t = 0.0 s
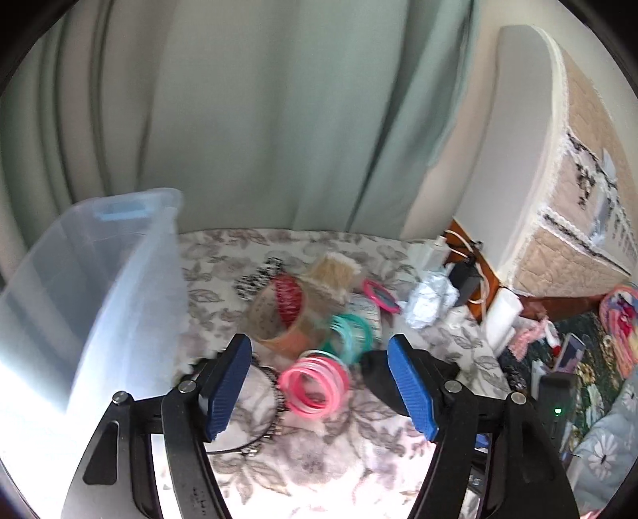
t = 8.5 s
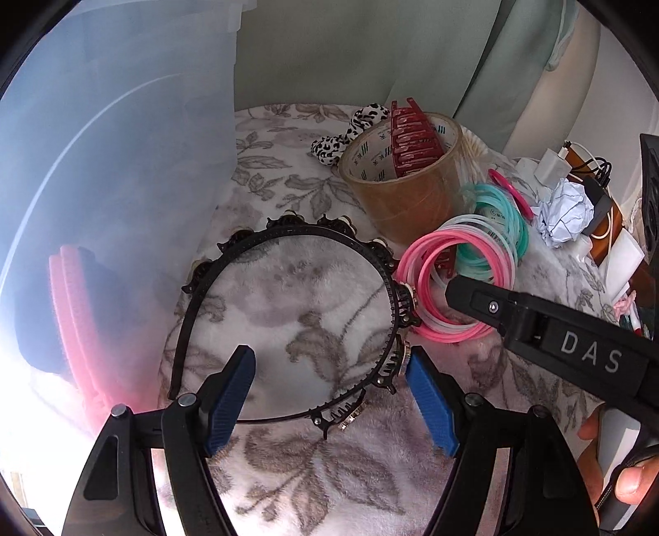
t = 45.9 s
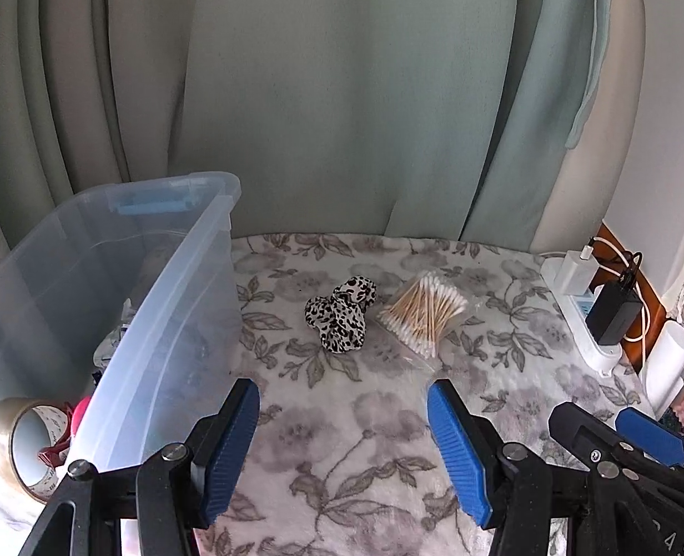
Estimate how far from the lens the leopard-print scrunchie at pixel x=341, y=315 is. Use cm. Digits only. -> 31.2
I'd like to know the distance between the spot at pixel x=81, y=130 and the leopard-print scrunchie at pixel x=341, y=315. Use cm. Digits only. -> 38.6
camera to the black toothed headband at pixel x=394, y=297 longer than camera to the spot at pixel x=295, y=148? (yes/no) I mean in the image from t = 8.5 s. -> No
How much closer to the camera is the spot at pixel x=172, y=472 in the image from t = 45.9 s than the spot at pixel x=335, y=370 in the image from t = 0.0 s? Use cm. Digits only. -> 16.5
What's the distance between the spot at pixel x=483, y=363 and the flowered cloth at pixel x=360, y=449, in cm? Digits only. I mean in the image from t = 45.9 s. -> 15.2
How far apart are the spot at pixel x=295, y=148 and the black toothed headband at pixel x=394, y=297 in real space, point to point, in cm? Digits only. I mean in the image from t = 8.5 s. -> 19.6
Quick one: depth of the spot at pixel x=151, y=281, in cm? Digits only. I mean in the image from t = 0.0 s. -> 18.5
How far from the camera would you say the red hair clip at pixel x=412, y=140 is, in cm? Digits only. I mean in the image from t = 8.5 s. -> 14.3
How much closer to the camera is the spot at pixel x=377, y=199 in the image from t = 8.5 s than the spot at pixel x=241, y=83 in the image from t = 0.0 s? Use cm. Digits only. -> 10.7
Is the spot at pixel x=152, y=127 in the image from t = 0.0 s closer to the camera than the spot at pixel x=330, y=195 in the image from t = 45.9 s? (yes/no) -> Yes
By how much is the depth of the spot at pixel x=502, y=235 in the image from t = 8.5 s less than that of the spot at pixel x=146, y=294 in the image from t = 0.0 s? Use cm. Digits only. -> 6.0
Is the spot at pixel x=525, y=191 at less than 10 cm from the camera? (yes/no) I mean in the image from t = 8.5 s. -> No
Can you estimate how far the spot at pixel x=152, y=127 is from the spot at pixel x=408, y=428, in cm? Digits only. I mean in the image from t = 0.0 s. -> 53.7
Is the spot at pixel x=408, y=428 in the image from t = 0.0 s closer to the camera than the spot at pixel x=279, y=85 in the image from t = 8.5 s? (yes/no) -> Yes
